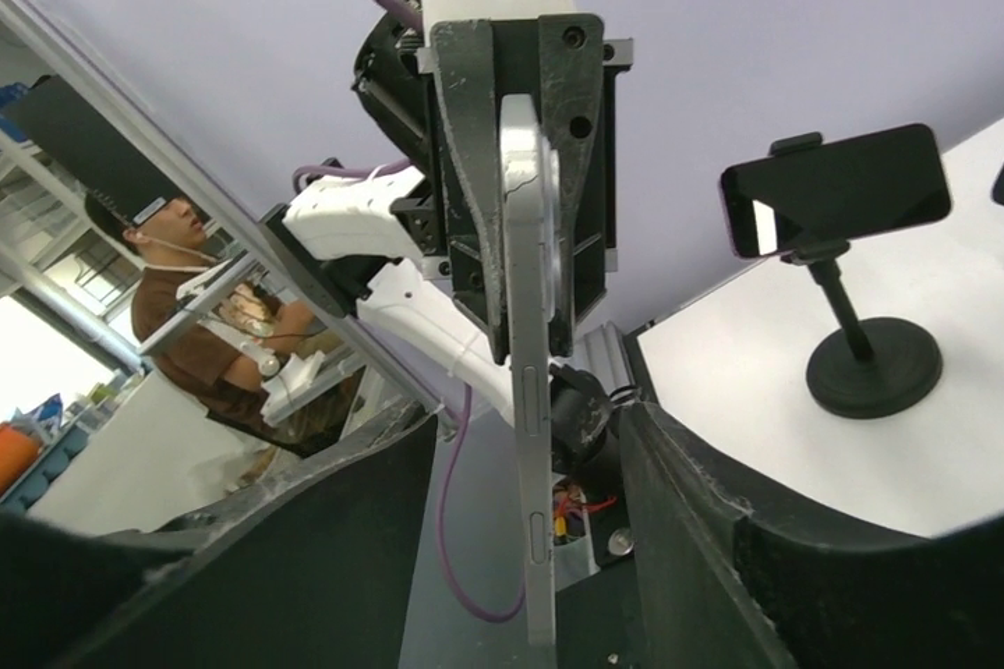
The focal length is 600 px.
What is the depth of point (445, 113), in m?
0.201
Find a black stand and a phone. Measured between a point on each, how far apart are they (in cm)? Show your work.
Black stand: at (875, 363), depth ≈ 53.3 cm
Phone: at (859, 187), depth ≈ 41.6 cm
Difference in the image plane ≈ 15.0 cm
Depth difference = 53.3 − 41.6 = 11.7 cm
Straight-line distance = √(difference in the image plane² + depth difference²) = √(15.0² + 11.7²) = 19.0 cm
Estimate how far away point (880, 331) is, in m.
0.553
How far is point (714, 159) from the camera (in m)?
0.757
